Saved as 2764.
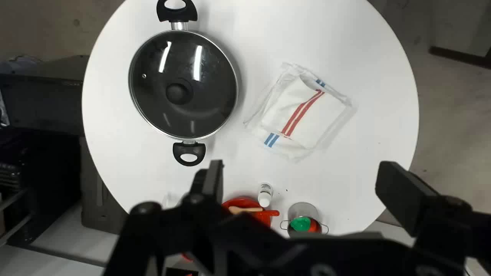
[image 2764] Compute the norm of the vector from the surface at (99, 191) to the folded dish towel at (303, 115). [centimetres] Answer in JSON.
{"estimate_cm": 101.5}

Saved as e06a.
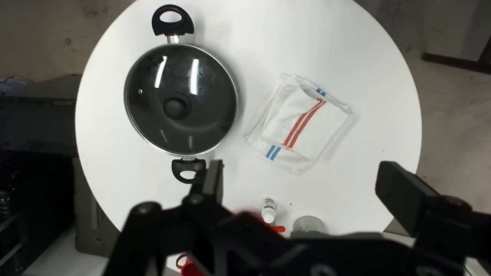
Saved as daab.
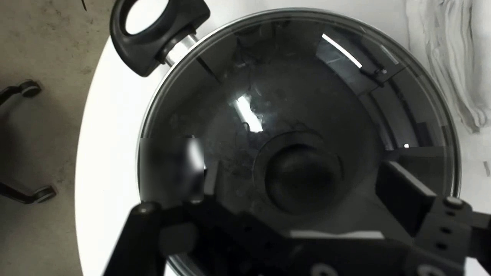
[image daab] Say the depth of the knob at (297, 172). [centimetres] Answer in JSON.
{"estimate_cm": 16.5}

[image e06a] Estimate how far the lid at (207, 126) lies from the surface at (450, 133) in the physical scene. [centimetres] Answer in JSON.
{"estimate_cm": 137.6}

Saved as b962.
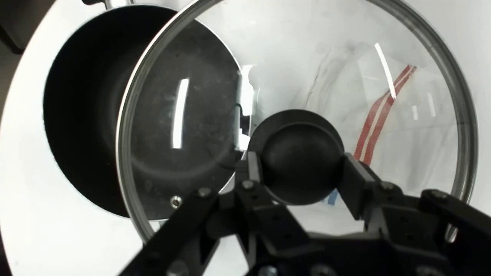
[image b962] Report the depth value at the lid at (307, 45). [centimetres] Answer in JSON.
{"estimate_cm": 38.8}

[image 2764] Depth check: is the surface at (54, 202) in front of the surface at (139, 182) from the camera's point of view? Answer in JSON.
{"estimate": false}

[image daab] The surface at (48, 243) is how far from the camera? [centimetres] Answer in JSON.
{"estimate_cm": 112.7}

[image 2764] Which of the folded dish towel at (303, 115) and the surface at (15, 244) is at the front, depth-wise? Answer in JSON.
{"estimate": "folded dish towel at (303, 115)"}

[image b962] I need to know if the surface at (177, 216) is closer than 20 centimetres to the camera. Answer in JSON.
{"estimate": true}

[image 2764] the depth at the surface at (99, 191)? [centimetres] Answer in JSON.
{"estimate_cm": 124.8}

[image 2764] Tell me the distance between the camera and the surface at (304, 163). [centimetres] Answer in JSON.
{"estimate_cm": 77.6}

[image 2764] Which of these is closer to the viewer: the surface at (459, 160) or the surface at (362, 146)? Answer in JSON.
{"estimate": "surface at (362, 146)"}

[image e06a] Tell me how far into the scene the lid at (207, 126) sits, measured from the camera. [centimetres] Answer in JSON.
{"estimate_cm": 69.7}

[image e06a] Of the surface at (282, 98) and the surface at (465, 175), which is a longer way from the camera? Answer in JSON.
{"estimate": "surface at (465, 175)"}

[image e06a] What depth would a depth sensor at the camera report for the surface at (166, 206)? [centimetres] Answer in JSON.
{"estimate_cm": 83.8}

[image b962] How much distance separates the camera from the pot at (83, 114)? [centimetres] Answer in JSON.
{"estimate_cm": 39.7}

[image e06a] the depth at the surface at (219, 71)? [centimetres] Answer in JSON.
{"estimate_cm": 62.0}

